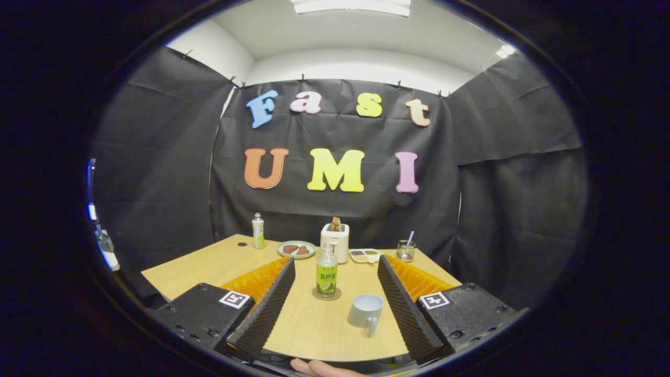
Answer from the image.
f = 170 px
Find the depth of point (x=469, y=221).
approx. 0.854 metres
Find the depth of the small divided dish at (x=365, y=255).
approx. 0.753 metres
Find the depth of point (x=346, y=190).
approx. 1.002 metres
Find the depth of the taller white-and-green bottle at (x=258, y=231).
approx. 0.739 metres
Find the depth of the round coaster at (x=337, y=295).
approx. 0.424 metres
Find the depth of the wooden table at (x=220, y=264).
approx. 0.486 metres
